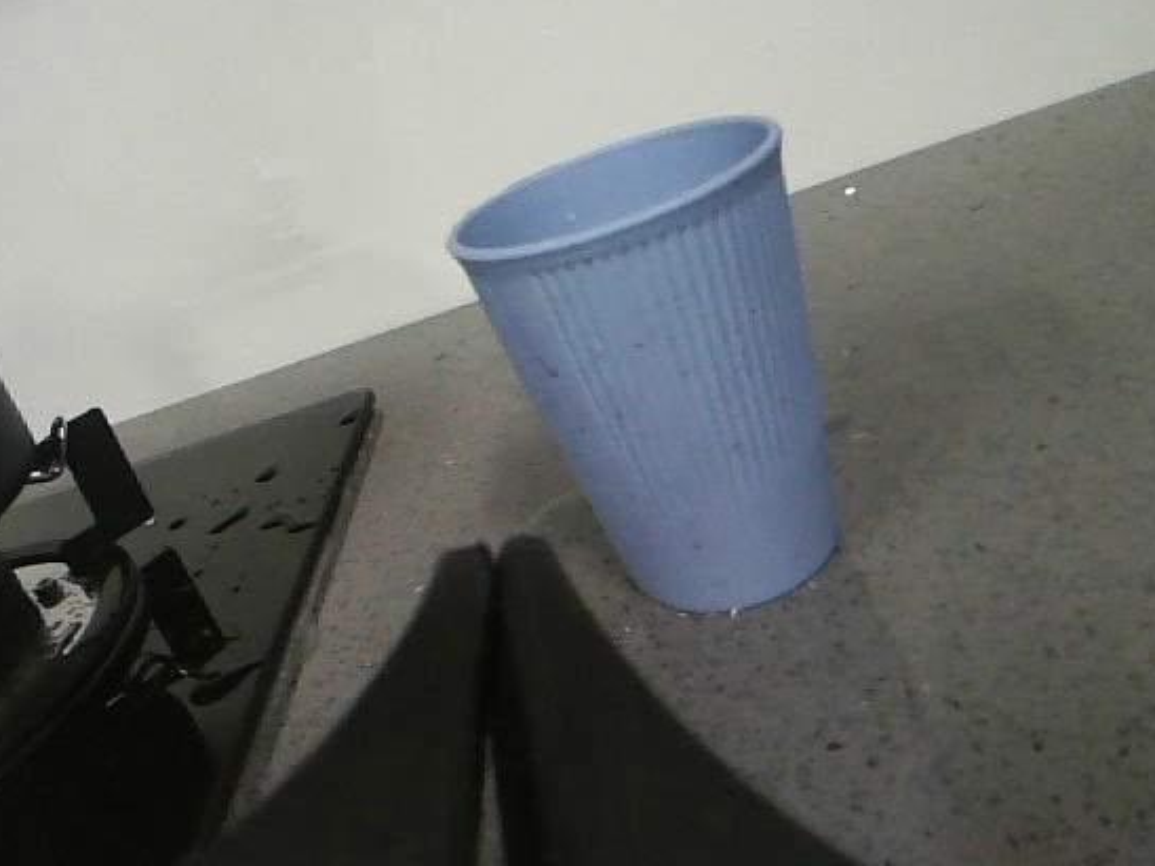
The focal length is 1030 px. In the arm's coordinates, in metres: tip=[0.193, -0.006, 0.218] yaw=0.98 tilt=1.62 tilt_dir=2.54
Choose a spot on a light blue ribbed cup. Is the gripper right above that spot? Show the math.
Light blue ribbed cup: at (660, 384)
Spot straight below the gripper: below the image
Gap right in the image: about 0.029 m
Gap up in the image: about 0.108 m
Image right, in the arm's axes = (cos(yaw), sin(yaw)) = (cos(0.98), sin(0.98)) = (0.557, 0.830)
Image up, in the arm's axes = (-sin(yaw), cos(yaw)) = (-0.830, 0.557)
Move = gap right * image right + gap up * image up = 0.029 * (0.557, 0.830) + 0.108 * (-0.830, 0.557) = (-0.073, 0.084) m
Goal = tip + move = (0.193, -0.006) + (-0.073, 0.084) = (0.120, 0.078) m
Length of the move = sqrt((-0.073)^2 + 0.084^2) = 0.111 m
Lined up (within 0.02 m)? 0.111 >= 0.02, so no
